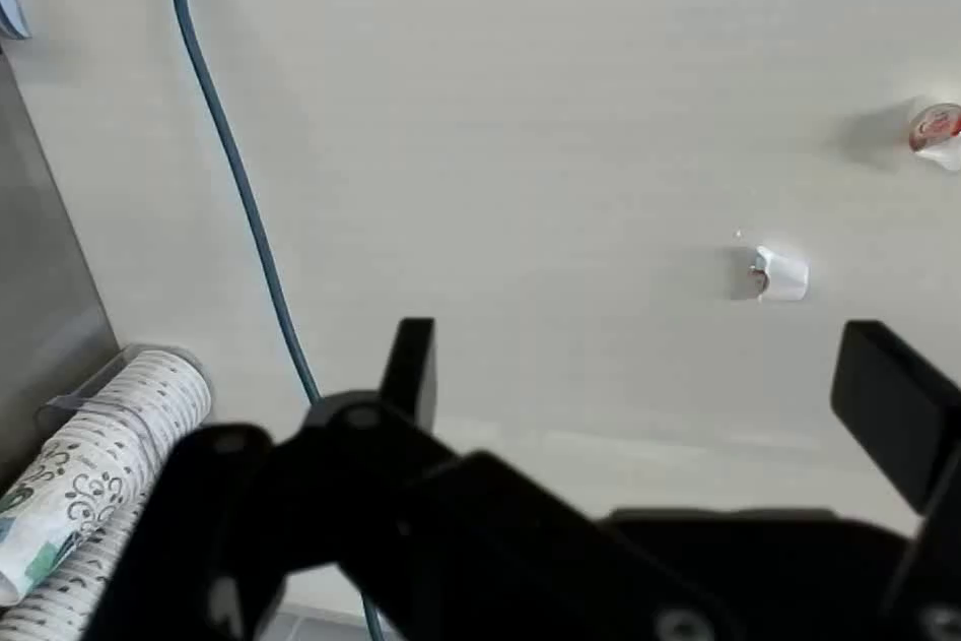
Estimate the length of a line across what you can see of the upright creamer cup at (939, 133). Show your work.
Actual span ≈ 3.7 cm
Edge pixels: (930, 160), (951, 103)
Span in pixels = √((951 − 930)² + (160 − 103)²) = 61 px
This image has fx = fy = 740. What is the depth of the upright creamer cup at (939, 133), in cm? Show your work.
Distance from the camera = focal length × actual span / span in pixels = 740 × 3.7 / 61 = 44.9 cm
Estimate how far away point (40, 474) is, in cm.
62.2
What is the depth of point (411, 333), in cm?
14.7
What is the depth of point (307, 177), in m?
0.60
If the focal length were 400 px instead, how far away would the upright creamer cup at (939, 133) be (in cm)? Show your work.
Distance from the camera = focal length × actual span / span in pixels = 400 × 3.7 / 61 = 24.3 cm
